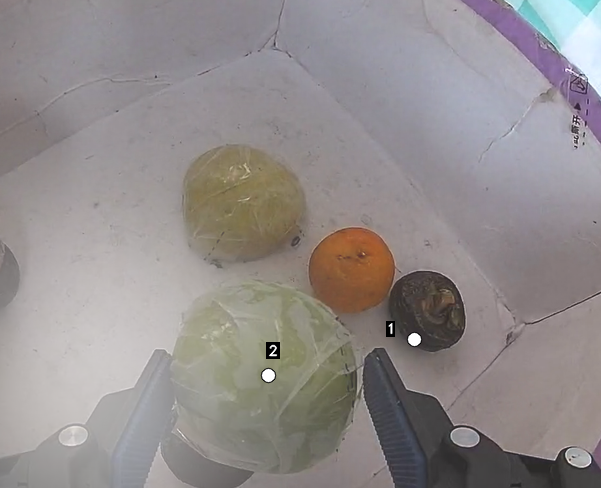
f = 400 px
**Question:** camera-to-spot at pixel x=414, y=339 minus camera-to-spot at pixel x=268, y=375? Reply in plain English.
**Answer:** It's 3.2 inches farther away.

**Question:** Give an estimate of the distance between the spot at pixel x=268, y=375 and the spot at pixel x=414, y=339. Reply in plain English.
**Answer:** approx 4.1 inches

